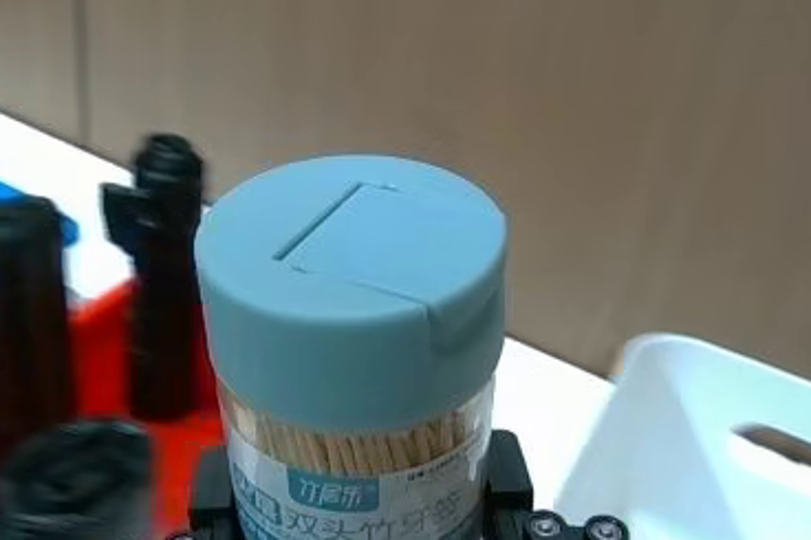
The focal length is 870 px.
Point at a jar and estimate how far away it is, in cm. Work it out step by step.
Location: (349, 270)
Opposite edges: (221, 403), (490, 403)
Size in the image = 490 − 221 = 269 px
True size ≈ 3.9 cm
Depth = focal length × true size / size in the image = 870 × 3.9 / 269 = 12.6 cm
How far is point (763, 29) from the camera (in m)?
0.438
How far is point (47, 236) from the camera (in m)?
0.347
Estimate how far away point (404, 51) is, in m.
0.554
